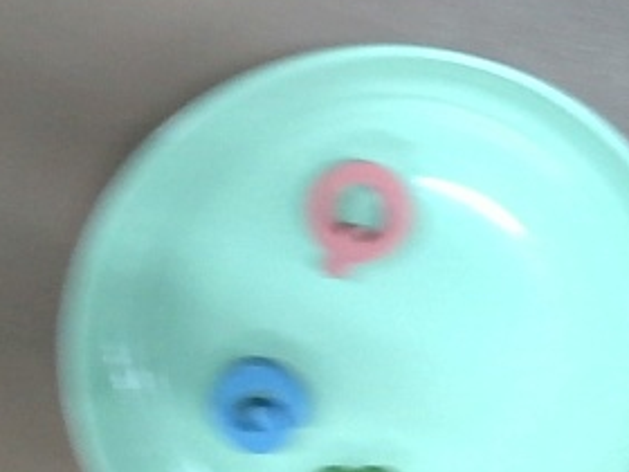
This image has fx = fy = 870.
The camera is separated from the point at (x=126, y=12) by 27.3 cm.
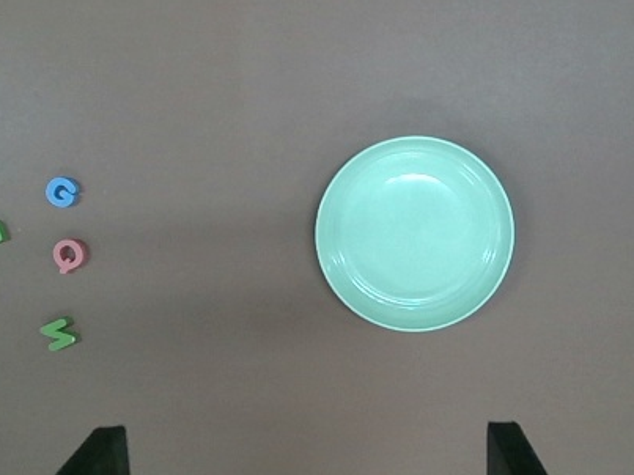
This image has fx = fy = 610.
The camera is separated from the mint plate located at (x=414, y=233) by 62.3 cm.
